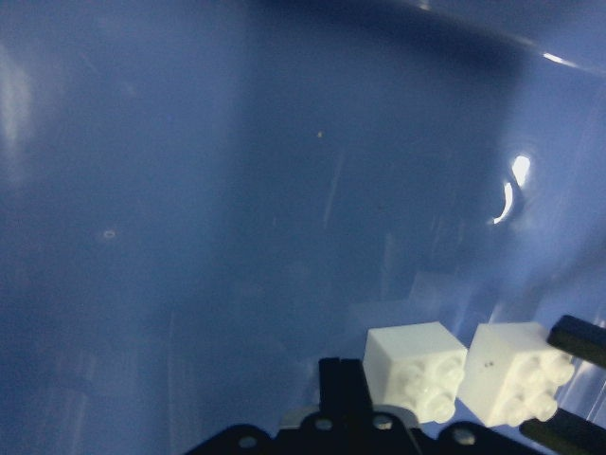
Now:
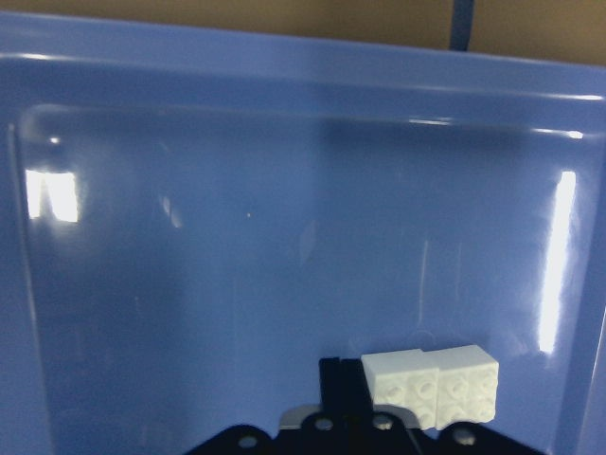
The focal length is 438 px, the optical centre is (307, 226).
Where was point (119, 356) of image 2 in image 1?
out of view
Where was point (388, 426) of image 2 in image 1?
on the gripper
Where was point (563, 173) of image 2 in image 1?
out of view
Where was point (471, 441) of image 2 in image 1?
on the gripper
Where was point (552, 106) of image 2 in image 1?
out of view
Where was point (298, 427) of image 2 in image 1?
on the gripper
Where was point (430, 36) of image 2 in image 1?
out of view
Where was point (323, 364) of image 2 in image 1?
on the gripper
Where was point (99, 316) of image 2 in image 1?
out of view
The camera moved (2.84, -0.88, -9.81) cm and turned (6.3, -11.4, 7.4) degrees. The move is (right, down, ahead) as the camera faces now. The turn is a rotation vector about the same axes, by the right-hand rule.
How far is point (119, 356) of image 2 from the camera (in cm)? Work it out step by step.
Match in image 1: out of view, so can't triangulate
Depth by eye ≈ 22.8 cm
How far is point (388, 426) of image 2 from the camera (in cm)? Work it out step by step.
Match in image 1: it moves with the camera, so can't triangulate
Depth by eye ≈ 11.1 cm
